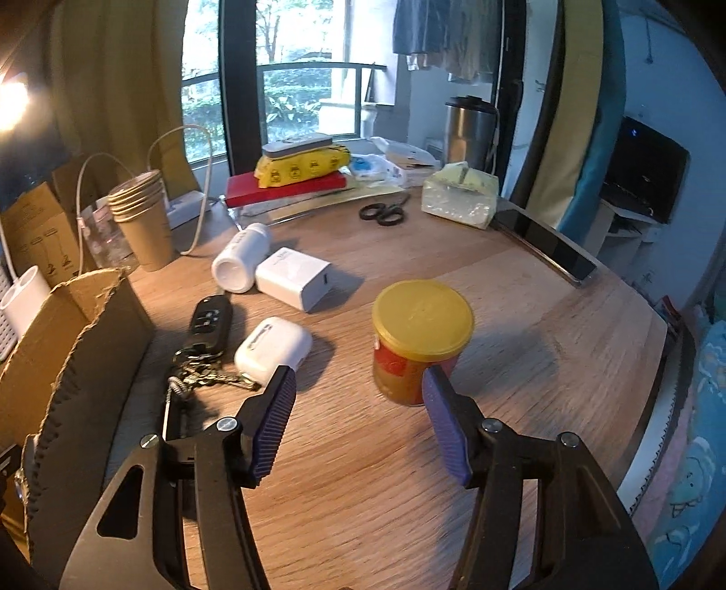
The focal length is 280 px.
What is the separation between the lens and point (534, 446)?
0.210ft

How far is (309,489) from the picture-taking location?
0.425ft

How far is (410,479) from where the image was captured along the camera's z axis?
13.4cm

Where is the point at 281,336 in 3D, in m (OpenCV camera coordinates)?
(-0.054, 0.027, 0.187)

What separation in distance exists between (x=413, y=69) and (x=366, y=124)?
68.8 cm

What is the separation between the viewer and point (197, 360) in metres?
0.179

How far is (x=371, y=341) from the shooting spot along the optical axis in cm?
21.2

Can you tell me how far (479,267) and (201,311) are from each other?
275 mm

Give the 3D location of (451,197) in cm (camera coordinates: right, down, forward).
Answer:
(11.9, -12.8, 33.1)

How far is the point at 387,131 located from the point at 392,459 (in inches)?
88.03

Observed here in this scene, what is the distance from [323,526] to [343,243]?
0.885 ft

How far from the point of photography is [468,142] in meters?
0.373

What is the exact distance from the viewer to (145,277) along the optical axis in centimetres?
27.5

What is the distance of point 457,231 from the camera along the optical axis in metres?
0.334

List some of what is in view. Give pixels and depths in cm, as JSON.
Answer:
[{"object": "white charger block", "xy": [295, 279], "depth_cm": 22.3}, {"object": "white earbud case", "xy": [275, 347], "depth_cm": 18.0}, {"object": "wooden desk", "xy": [522, 318], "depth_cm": 22.4}, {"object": "yellow lid", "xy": [420, 338], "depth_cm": 13.6}]

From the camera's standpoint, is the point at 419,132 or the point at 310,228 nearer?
the point at 310,228

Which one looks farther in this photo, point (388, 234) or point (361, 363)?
point (388, 234)
